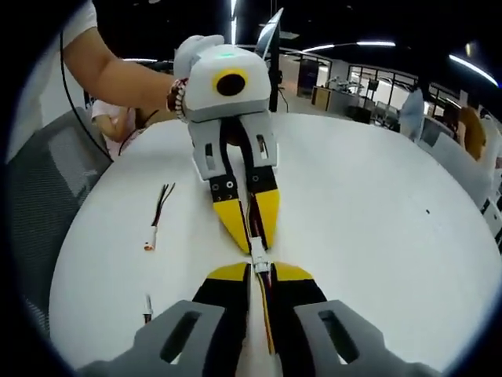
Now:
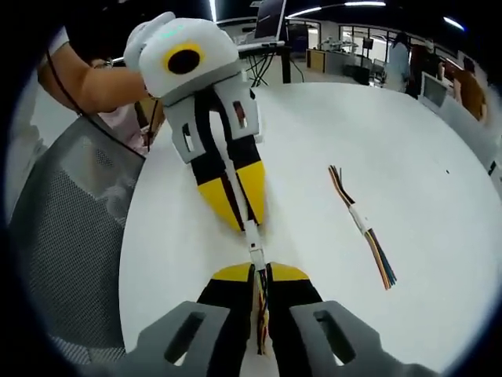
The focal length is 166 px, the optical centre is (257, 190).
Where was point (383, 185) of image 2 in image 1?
[319, 222]
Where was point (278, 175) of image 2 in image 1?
[194, 194]
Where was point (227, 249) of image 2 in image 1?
[125, 248]
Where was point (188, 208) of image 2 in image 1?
[117, 208]
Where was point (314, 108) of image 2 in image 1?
[277, 136]
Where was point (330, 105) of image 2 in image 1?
[297, 134]
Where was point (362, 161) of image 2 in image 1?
[301, 192]
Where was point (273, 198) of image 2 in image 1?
[178, 214]
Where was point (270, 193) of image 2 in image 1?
[178, 209]
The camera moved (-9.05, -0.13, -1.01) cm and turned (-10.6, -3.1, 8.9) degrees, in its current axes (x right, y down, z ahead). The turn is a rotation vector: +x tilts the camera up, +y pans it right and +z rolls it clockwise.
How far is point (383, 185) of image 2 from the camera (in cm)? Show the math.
Match in image 1: (319, 222)
Lens distortion: too large to triangulate
Estimated depth ≈ 17.2 cm
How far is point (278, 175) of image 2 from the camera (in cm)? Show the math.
Match in image 1: (194, 194)
Lens distortion: small
With the camera's turn undone = (194, 194) rotated by (10.6, 3.1, -8.9) degrees = (203, 172)
Parallax in x = 203 − 278 = -75 px
Pixels from centre = 203 − 257 = -54 px
Depth = (focal length × move right − pixels from centre × move ahead) / parallax = (166 × (-9.05) − (-54) × (-1.01)) / (-75) = (-1502.3 − 54.54) / (-75) = -1556.84 / (-75) = 20.8 cm
